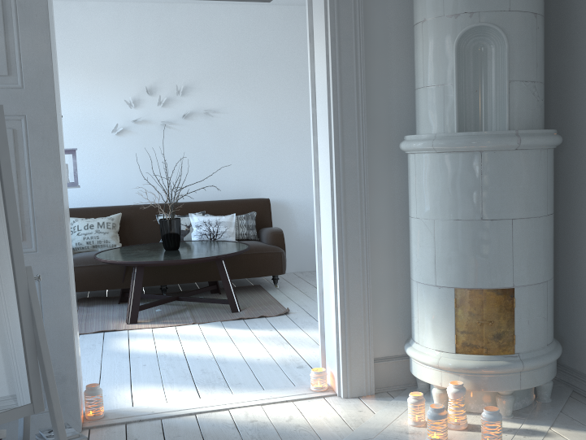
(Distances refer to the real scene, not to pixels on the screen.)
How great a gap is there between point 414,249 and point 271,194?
4262 millimetres

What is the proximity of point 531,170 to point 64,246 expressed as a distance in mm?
2151

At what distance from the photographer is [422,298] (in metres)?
3.47

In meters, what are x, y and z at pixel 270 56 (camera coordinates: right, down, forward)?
(-0.23, -1.70, 7.56)

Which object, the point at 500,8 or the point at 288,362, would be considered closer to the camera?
the point at 500,8

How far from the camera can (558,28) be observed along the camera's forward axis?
3.72 m

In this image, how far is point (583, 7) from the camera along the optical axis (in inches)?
139

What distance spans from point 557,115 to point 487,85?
0.67m

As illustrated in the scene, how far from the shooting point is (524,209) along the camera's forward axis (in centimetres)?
324

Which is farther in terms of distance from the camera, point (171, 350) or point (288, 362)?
point (171, 350)

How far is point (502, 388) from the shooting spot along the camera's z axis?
129 inches

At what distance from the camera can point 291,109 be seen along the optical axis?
7.65 m

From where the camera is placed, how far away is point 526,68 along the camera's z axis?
3.26 m

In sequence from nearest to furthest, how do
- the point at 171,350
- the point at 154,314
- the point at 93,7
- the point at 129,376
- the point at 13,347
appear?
1. the point at 13,347
2. the point at 129,376
3. the point at 171,350
4. the point at 154,314
5. the point at 93,7

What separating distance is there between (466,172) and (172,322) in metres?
3.15

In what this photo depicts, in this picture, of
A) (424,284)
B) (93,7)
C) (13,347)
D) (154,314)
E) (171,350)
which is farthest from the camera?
(93,7)

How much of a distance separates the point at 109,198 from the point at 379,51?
431 cm

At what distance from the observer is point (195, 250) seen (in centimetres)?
609

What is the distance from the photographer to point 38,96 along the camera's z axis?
3230mm

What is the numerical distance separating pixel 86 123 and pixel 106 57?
671 mm

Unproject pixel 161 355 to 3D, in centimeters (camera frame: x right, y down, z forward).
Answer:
(-86, 89, 472)

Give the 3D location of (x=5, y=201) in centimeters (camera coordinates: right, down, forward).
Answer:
(-104, -7, 267)

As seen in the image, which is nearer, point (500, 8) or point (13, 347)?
point (13, 347)
